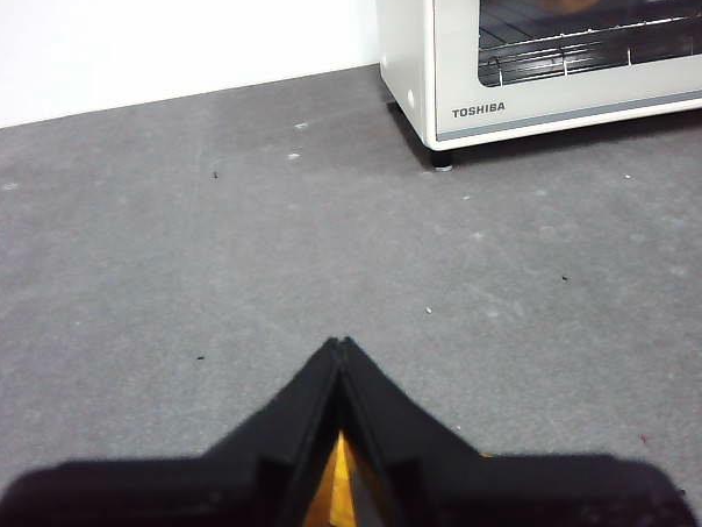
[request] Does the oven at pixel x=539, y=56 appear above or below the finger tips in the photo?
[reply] above
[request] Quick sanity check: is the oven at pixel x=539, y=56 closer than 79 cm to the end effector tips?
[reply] yes
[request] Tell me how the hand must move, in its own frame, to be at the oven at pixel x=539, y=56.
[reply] right by 14.7 cm, up by 6.7 cm and forward by 31.1 cm
